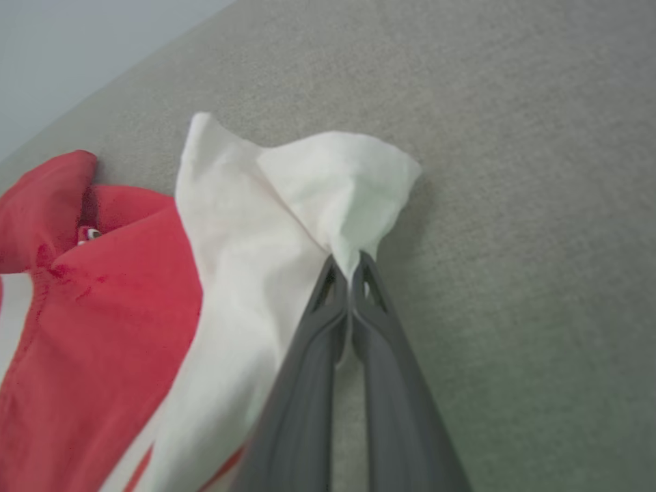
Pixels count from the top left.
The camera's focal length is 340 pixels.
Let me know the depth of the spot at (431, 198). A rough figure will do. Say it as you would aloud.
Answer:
fourteen centimetres
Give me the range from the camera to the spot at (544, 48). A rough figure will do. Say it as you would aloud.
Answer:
fourteen centimetres
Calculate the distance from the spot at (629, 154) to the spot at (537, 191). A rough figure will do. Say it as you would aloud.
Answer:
four centimetres
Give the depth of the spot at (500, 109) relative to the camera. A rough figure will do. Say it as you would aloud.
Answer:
fourteen centimetres
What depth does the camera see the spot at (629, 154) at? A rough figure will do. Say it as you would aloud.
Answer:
twelve centimetres
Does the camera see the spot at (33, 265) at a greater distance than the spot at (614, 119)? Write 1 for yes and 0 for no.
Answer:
1
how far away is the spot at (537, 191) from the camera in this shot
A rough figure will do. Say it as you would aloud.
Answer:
twelve centimetres
